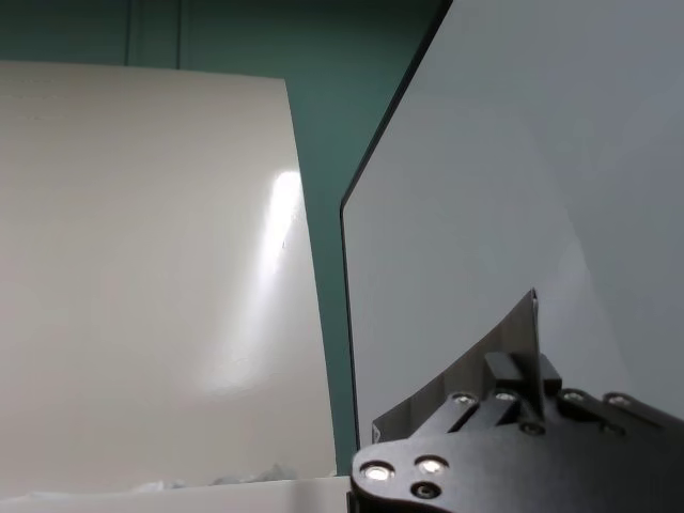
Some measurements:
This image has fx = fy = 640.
**Question:** What's the range from the camera to the poster located at (513, 161)? (Unit: centimetres) Reply in plain English.
**Answer:** 47.2 cm, roughly.

**Question:** What's the range from the camera to pixel (412, 241)? (Unit: centimetres) Reply in plain English.
**Answer:** 66.2 cm, roughly.

**Question:** What's the range from the camera to pixel (368, 186)? (Unit: centimetres) Reply in plain English.
**Answer:** 82.8 cm, roughly.

**Question:** What's the range from the camera to pixel (397, 44)? (Unit: centimetres) Reply in plain English.
**Answer:** 207.6 cm, roughly.

**Question:** What's the range from the camera to pixel (131, 384)? (Unit: centimetres) Reply in plain English.
**Answer:** 117.3 cm, roughly.

**Question:** What's the range from the camera to pixel (267, 251)? (Unit: centimetres) Reply in plain English.
**Answer:** 143.8 cm, roughly.

